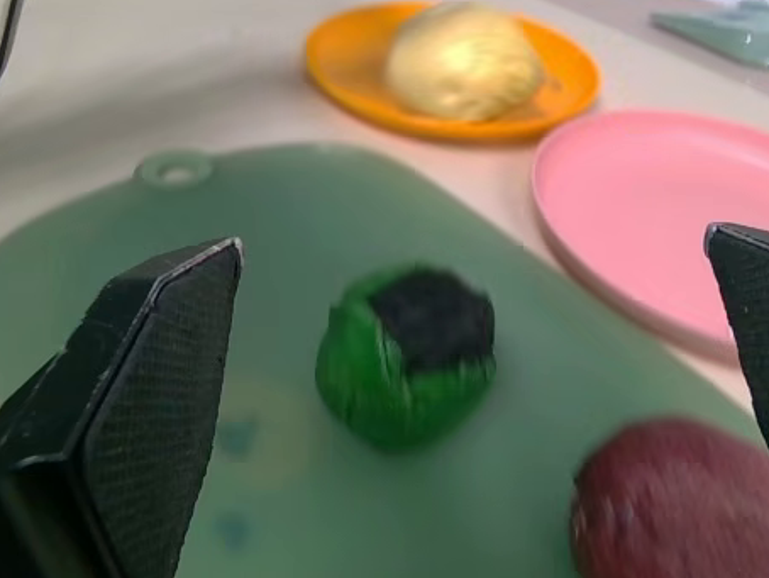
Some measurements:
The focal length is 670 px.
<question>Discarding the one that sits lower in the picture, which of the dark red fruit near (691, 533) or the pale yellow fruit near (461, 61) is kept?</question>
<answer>the pale yellow fruit</answer>
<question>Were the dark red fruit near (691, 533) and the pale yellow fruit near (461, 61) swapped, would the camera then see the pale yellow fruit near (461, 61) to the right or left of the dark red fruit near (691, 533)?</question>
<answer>right</answer>
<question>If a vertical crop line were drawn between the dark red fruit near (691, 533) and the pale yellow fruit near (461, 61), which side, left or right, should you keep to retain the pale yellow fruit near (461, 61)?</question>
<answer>left</answer>
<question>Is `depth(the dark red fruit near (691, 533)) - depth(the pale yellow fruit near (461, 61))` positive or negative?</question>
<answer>negative</answer>
